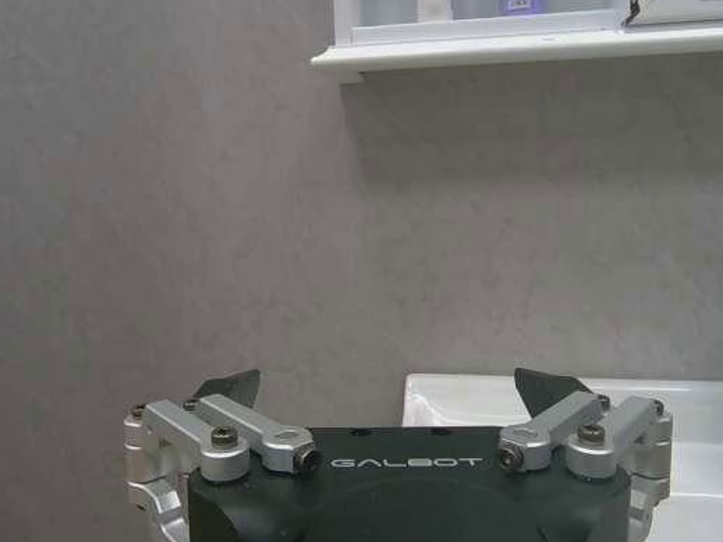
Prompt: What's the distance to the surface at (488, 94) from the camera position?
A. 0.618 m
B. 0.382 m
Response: A.

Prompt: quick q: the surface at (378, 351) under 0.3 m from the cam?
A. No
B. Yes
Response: A.

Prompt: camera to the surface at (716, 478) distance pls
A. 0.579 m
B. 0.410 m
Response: A.

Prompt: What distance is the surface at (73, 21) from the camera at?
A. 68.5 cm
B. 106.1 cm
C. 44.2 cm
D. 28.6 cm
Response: A.

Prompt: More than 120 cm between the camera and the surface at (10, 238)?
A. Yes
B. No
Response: B.

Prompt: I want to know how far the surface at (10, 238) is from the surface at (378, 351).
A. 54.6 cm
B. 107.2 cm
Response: A.

